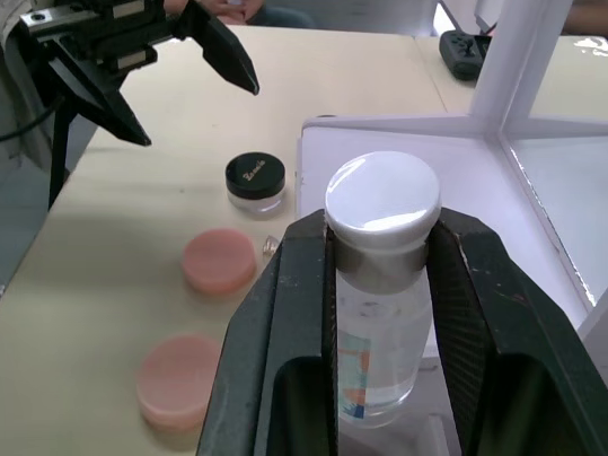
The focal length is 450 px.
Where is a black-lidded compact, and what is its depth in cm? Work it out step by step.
Pixel: (255, 180)
Opposite edges: (226, 183), (284, 183)
Apparent size = 284 - 226 = 58 px
Physical size ≈ 5.0 cm
Distance = focal length · physical size / apparent size = 450 · 5.0 / 58 = 38.8 cm
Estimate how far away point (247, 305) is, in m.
0.067
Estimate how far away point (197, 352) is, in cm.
27.3
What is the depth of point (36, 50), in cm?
22.5
